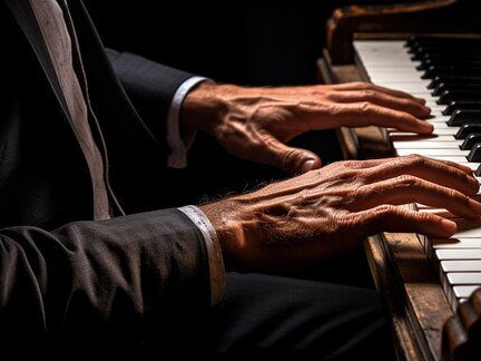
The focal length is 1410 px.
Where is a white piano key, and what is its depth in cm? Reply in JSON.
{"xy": [477, 243], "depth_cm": 86.1}
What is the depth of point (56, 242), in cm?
84.6
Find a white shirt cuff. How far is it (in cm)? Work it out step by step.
Location: (210, 252)
Endpoints: (195, 206), (222, 298)
Span in the image = sqrt((222 - 195)**2 + (298 - 206)**2) = 96 px
Actual span ~ 5.9 cm
Distance = focal length * actual span / span in the image = 1410 * 5.9 / 96 = 86.7 cm
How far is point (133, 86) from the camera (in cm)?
119.7
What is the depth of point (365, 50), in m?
1.26
